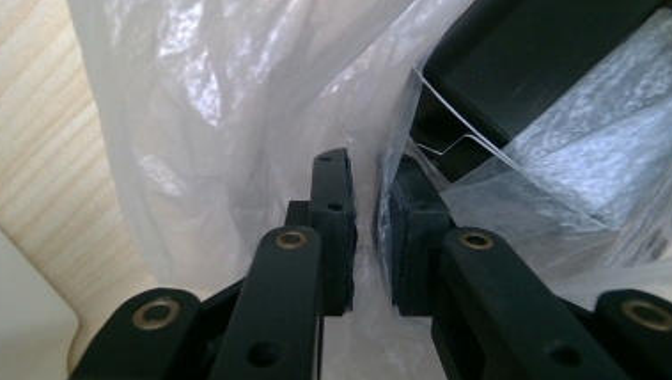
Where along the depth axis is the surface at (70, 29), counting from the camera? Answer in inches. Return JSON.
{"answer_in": 5.4}
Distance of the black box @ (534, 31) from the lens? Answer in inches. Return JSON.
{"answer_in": 4.2}
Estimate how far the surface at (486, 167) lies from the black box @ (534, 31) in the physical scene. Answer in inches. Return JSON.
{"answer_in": 1.6}
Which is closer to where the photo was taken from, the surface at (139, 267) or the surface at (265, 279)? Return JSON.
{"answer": "surface at (265, 279)"}
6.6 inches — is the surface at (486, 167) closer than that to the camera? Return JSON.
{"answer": true}
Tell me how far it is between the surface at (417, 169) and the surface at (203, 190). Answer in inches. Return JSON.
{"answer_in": 2.4}
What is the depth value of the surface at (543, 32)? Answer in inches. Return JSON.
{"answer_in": 4.2}
